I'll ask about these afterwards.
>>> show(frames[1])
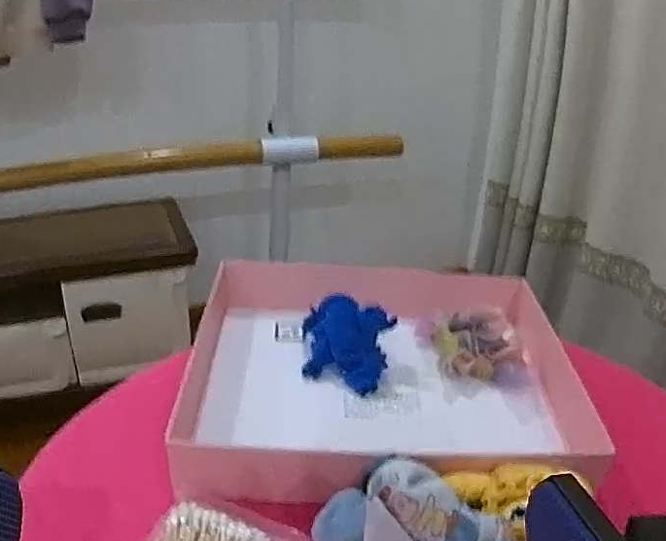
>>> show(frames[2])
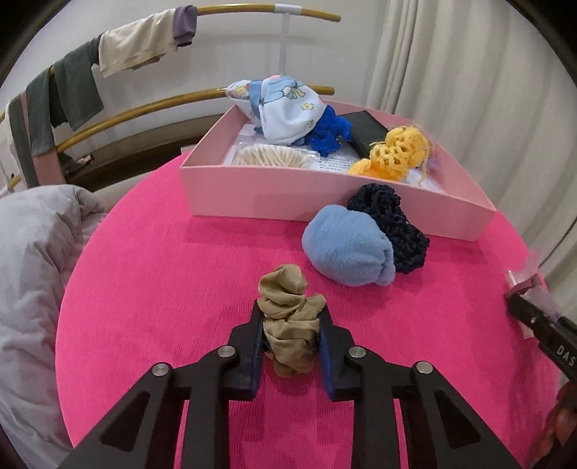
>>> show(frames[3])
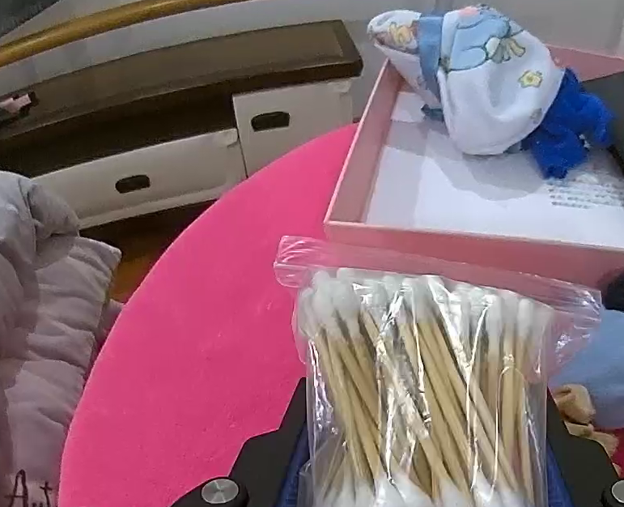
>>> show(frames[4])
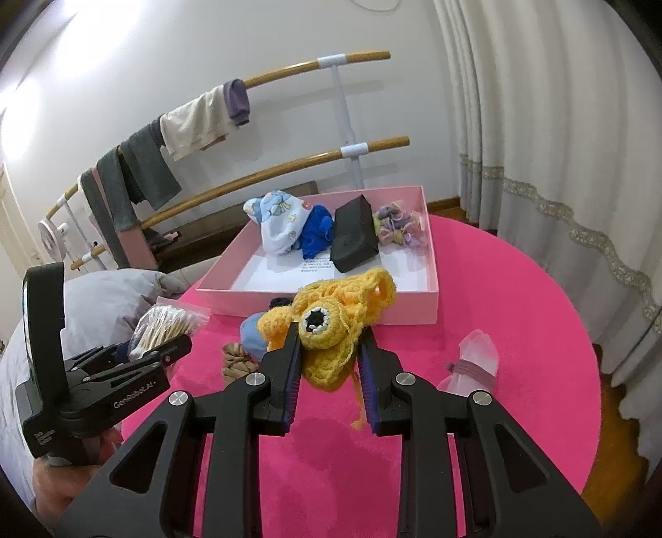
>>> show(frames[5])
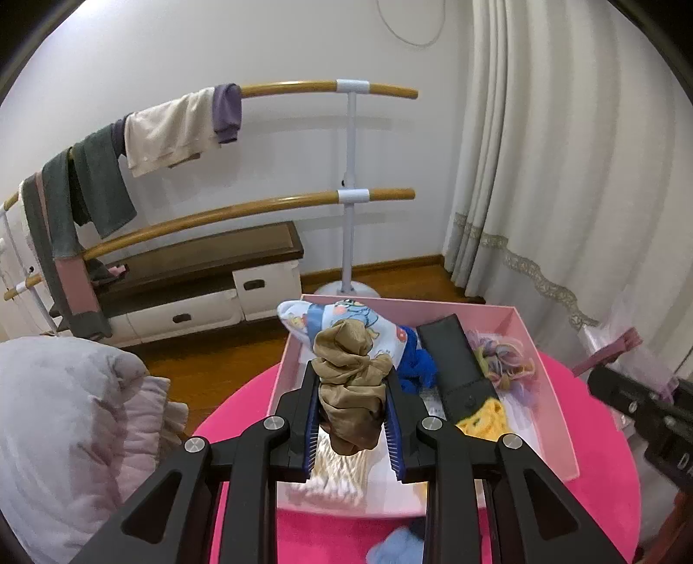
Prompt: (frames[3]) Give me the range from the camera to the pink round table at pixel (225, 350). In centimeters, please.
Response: Roughly 23.7 cm.

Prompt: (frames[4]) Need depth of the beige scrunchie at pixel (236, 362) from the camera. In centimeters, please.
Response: Approximately 22.7 cm.

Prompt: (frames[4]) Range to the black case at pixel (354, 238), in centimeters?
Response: About 32.0 cm.

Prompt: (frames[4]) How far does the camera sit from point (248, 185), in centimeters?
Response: The camera is 118.2 cm from point (248, 185).

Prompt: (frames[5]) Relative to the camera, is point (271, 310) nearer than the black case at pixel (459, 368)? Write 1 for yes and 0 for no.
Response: 0

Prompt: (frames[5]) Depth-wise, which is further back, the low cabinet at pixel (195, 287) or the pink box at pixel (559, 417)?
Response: Looks like the low cabinet.

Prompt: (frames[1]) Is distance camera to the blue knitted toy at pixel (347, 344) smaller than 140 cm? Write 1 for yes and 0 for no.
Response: 1

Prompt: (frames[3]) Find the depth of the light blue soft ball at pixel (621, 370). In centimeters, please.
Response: Depth: 15.9 cm.

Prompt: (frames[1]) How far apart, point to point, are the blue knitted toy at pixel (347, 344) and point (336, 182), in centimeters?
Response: It comes to 150.8 cm.

